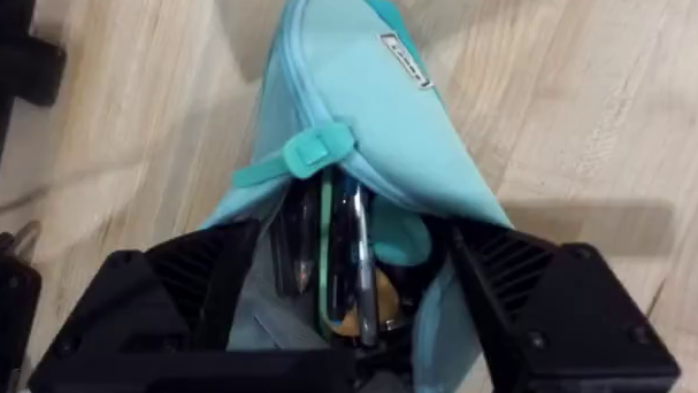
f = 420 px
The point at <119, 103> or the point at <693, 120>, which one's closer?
The point at <693, 120> is nearer the lens.
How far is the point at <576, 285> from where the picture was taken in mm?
I'd say 149 millimeters.
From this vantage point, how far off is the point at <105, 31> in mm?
The depth is 303 millimeters.
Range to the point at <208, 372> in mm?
Close to 114 millimeters.
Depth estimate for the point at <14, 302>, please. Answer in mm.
315 millimeters or so.
